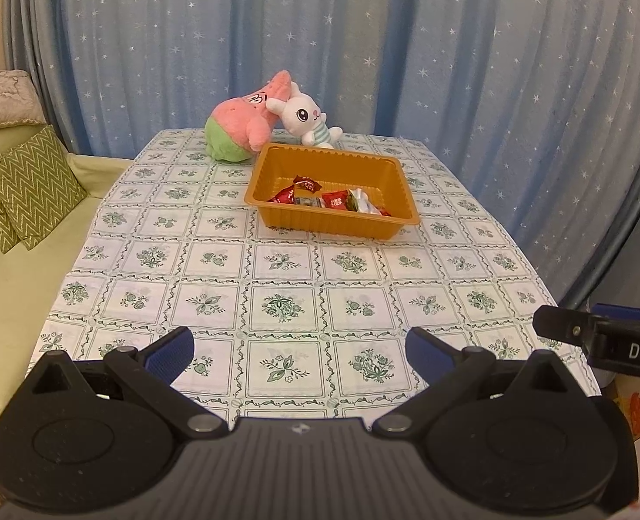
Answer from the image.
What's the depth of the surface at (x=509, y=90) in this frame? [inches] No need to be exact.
~31 in
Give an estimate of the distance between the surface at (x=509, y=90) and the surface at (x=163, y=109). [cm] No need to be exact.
~117 cm
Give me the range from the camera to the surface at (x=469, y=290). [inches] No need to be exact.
~18 in
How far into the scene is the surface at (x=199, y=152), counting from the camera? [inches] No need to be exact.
~28 in
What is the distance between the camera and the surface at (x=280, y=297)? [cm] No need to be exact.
~42 cm
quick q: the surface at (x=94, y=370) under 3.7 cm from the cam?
no
